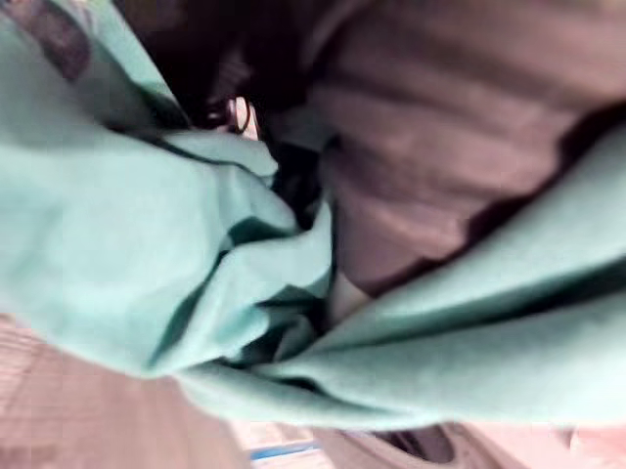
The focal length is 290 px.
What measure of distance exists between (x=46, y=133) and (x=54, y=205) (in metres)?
0.012

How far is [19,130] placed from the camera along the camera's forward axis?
44mm

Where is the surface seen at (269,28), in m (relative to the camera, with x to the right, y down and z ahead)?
(-0.011, -0.047, 0.064)

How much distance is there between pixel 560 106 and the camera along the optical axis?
34 millimetres

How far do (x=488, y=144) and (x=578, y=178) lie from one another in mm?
11

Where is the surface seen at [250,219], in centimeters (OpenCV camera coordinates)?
(-1.6, -0.6, 6.6)

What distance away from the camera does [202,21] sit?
6.5cm

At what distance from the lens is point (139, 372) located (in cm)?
5.9

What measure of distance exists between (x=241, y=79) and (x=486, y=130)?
6.5 centimetres

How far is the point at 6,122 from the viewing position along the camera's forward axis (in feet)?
0.143

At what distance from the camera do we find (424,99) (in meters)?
0.039

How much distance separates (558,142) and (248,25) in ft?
0.209

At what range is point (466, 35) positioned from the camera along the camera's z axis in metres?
0.033

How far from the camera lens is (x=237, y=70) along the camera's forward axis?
0.248 ft

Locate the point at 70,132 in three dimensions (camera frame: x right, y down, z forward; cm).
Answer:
(-4.1, -1.8, 4.8)

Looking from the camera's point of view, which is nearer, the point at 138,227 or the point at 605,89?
the point at 605,89

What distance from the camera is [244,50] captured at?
0.231 feet

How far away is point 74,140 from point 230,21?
4.1 centimetres
